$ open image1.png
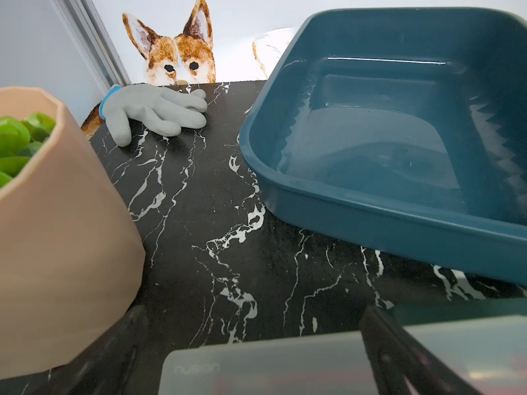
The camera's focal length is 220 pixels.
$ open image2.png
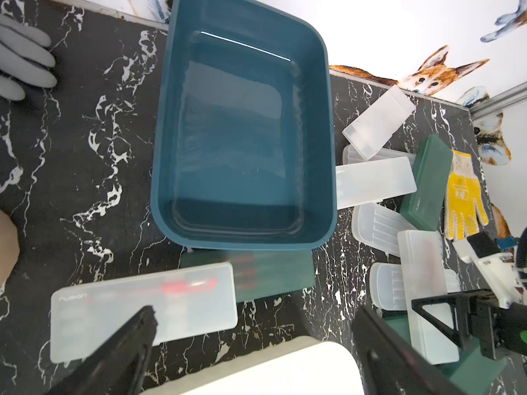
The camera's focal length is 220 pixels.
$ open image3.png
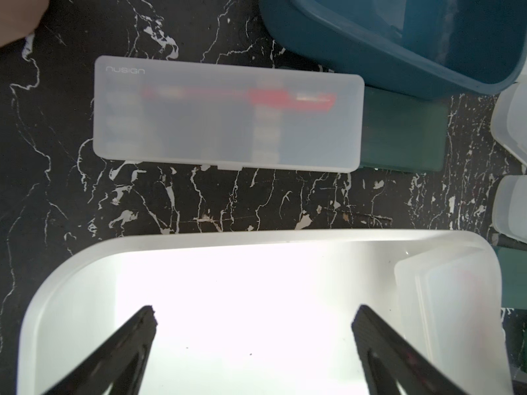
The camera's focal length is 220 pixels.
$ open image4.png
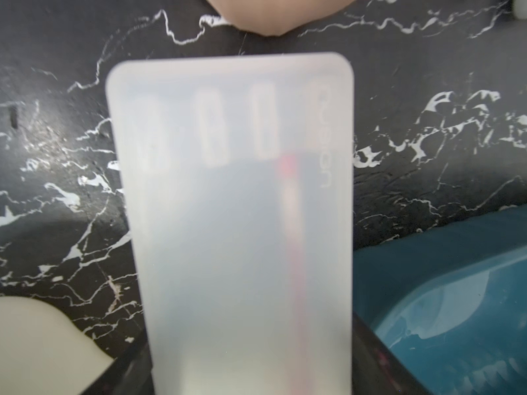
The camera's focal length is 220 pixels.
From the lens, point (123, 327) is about 16.3 centimeters away.
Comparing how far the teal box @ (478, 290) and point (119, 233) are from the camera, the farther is the teal box @ (478, 290).
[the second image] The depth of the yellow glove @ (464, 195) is 54.6 centimeters.
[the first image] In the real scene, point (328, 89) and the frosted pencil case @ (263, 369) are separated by 32.9 centimeters, point to point.
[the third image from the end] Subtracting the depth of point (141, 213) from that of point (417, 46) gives 16.9 centimeters.
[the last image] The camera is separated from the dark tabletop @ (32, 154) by 12.3 centimeters.
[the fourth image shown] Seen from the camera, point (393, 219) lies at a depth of 20.2 centimeters.
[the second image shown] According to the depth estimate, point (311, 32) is 36.7 centimeters from the camera.
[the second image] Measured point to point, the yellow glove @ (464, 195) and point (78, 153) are 77.3 centimeters apart.
